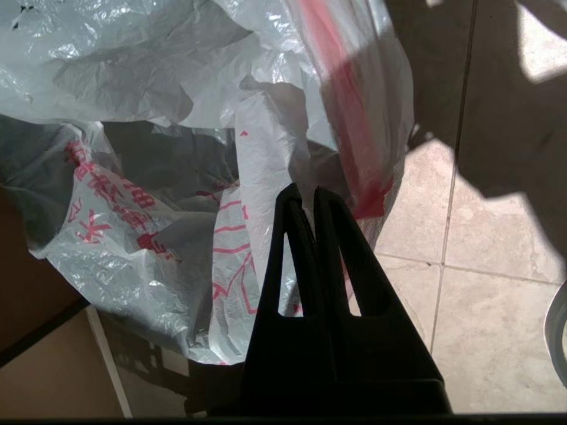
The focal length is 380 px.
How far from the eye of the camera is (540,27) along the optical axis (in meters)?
0.32

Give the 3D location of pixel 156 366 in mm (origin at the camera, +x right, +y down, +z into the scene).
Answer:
(-259, 314, 771)

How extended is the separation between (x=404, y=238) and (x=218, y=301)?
0.930ft

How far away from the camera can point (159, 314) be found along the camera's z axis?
0.25 m

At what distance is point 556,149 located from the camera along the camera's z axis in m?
0.35

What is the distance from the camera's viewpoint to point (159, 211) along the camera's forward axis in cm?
28.5

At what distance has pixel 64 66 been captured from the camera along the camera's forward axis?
208 mm

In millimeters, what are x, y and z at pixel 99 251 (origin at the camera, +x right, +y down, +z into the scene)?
(-126, 27, 259)

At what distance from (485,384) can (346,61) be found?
0.51 metres

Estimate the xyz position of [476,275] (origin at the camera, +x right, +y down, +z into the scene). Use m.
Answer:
(0.219, 0.072, 0.429)

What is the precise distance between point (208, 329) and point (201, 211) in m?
0.10

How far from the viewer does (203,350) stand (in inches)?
9.20

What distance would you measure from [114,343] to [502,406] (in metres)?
0.73

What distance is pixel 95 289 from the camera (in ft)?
0.87

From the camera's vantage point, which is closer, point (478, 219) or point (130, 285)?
point (130, 285)

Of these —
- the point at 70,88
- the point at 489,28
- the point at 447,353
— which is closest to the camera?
the point at 70,88

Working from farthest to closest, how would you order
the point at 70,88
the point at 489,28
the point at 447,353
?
1. the point at 447,353
2. the point at 489,28
3. the point at 70,88

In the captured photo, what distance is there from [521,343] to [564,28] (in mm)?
332

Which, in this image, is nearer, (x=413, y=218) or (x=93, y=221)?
(x=93, y=221)

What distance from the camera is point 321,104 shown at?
4.74 inches

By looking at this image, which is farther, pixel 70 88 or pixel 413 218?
pixel 413 218

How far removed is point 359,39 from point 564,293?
40.5 centimetres

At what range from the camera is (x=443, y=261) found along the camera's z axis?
44.1 centimetres
